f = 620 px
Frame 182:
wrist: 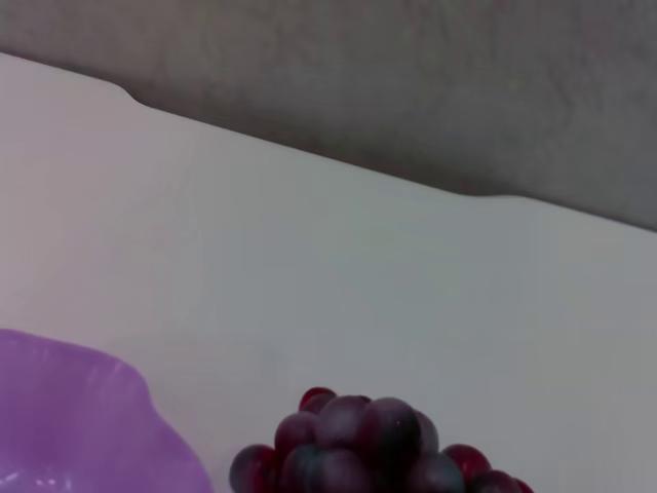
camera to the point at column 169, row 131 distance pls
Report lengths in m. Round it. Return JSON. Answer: {"value_m": 0.57}
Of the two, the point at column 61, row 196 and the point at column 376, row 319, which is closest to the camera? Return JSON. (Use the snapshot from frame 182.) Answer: {"value": "point at column 376, row 319"}
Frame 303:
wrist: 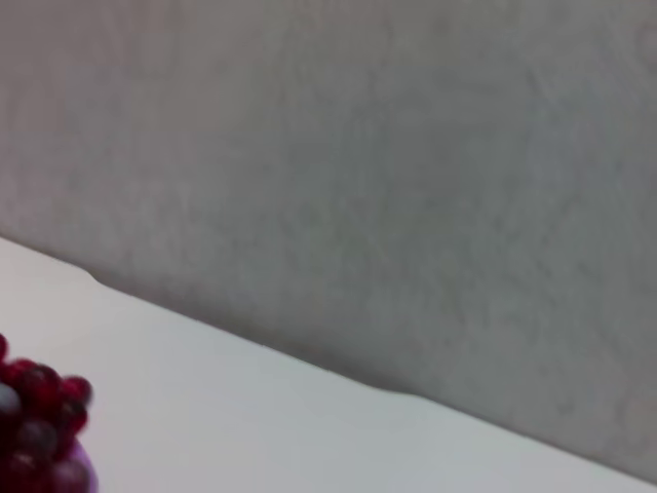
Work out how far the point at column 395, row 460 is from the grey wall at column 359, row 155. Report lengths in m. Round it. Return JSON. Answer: {"value_m": 0.28}
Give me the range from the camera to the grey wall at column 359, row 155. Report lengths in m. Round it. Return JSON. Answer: {"value_m": 0.60}
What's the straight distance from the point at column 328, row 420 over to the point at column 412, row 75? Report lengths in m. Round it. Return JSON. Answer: {"value_m": 0.32}
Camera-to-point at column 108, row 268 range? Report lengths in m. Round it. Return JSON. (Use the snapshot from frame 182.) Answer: {"value_m": 0.42}
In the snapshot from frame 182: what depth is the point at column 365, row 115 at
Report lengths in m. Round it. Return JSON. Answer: {"value_m": 0.56}
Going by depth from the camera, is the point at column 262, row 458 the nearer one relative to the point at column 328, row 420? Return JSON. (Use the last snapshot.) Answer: {"value": true}
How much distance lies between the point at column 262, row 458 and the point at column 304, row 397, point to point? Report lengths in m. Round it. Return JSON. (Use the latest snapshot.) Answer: {"value_m": 0.11}
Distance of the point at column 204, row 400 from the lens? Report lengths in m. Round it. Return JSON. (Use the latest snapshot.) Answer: {"value_m": 0.49}
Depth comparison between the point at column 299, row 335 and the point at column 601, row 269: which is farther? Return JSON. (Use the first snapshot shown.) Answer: {"value": "point at column 601, row 269"}
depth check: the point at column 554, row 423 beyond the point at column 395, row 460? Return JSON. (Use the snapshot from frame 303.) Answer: {"value": true}
